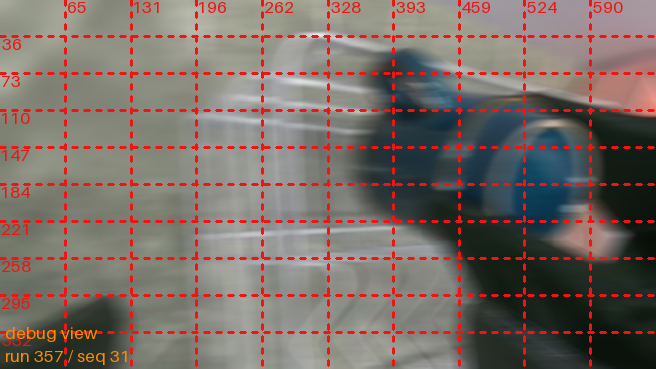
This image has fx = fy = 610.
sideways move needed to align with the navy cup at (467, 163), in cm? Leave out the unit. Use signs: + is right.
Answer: 6.1
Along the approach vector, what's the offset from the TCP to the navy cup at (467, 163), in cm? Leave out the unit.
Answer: 8.5
